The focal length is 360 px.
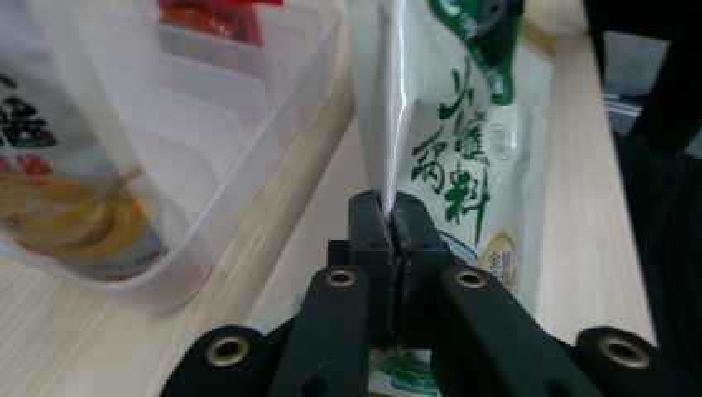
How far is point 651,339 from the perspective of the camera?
175 millimetres

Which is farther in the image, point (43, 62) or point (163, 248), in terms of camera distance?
point (163, 248)

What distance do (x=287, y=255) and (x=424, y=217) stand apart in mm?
122

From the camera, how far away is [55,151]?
110 millimetres

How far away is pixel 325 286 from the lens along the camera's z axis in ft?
0.222

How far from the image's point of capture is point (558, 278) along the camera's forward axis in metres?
0.193

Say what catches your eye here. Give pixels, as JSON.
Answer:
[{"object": "pouch", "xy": [464, 124]}]

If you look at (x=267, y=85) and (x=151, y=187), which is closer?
(x=151, y=187)

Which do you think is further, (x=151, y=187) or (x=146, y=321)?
(x=146, y=321)

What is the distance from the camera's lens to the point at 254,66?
227 millimetres

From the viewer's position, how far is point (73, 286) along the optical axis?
7.24 inches

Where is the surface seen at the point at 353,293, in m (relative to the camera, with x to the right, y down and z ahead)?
(0.000, 0.017, 0.065)

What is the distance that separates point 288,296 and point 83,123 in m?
0.117

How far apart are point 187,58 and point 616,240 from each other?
0.923 ft

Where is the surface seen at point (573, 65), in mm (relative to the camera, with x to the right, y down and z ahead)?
(190, -114, 305)

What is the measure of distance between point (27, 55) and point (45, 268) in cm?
9.0

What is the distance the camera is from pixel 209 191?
21.3 cm

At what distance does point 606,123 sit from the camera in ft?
0.866
